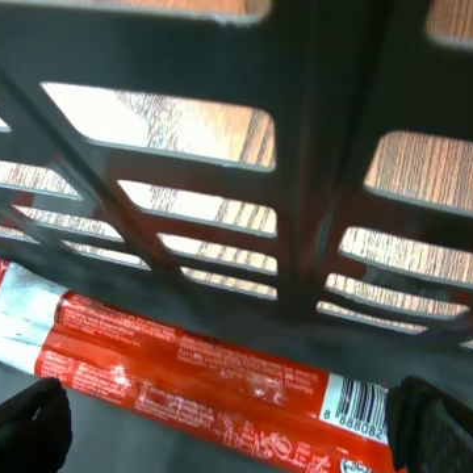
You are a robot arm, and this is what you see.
What translation of the gripper, in its own frame, lands the fingertips on the red-and-white packet near x=287, y=413, in m?
Answer:
Right by 0.01 m, down by 0.02 m and forward by 0.01 m
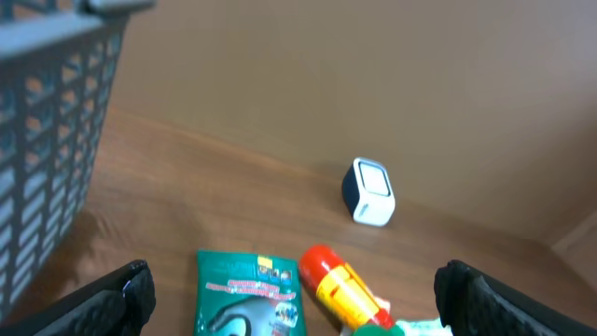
What translation of the gripper, in its own frame, lands the fingertips on the glove packet near x=249, y=301, in m?
Answer:
Left by 0.06 m, down by 0.22 m and forward by 0.18 m
